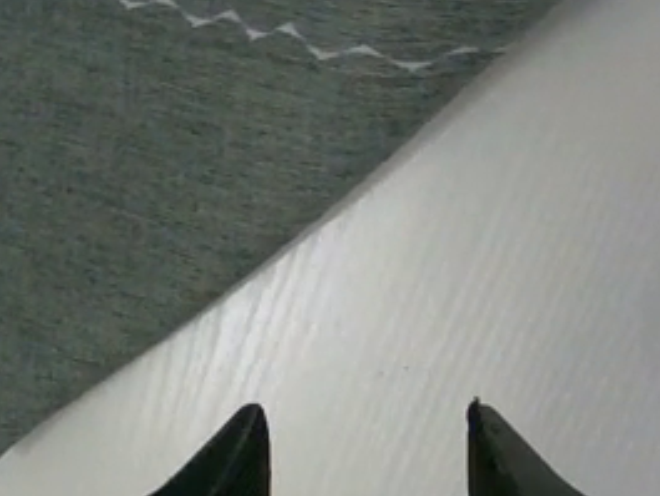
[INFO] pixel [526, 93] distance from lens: 0.246 m
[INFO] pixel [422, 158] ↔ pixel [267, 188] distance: 0.045 m
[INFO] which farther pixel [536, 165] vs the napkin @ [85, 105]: The napkin @ [85, 105]
